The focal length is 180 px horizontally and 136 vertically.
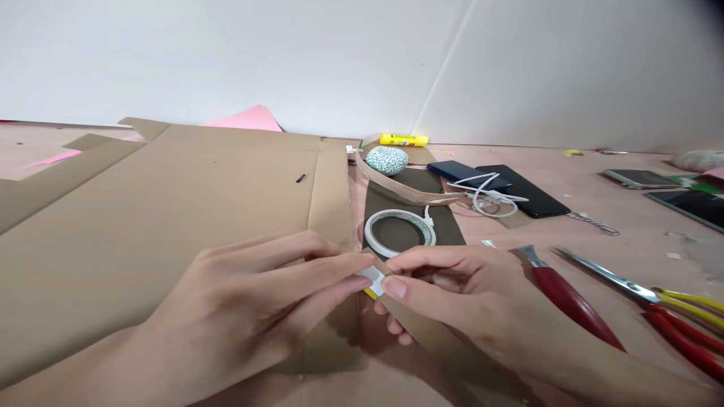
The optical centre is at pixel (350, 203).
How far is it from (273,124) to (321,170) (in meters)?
0.217

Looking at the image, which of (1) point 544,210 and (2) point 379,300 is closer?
(2) point 379,300

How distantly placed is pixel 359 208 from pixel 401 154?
0.497 ft

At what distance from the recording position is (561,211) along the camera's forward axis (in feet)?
1.026

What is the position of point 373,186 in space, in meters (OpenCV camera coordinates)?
(0.041, -0.040, 0.322)

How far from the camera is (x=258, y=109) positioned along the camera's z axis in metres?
0.383

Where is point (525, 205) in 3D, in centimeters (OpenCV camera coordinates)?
(30.4, 0.6, 31.0)

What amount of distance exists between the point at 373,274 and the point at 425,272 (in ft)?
0.161

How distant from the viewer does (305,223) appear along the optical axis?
23.9cm

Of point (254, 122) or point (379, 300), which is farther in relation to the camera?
point (254, 122)

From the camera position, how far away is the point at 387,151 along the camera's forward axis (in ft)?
1.062

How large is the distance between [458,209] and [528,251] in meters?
0.108

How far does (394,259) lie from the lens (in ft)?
0.447

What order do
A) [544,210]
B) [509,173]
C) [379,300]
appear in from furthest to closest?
[509,173] → [544,210] → [379,300]

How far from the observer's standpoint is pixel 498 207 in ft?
1.002

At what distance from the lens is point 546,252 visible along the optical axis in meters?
0.248

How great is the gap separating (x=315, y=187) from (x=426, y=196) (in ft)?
0.574

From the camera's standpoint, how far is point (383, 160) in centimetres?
30.4

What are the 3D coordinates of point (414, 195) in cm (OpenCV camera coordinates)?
(9.9, -1.6, 27.6)

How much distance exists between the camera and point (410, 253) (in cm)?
13.5

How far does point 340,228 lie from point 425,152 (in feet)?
1.148

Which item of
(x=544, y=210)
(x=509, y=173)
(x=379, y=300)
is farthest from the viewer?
(x=509, y=173)

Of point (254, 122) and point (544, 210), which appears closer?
point (544, 210)
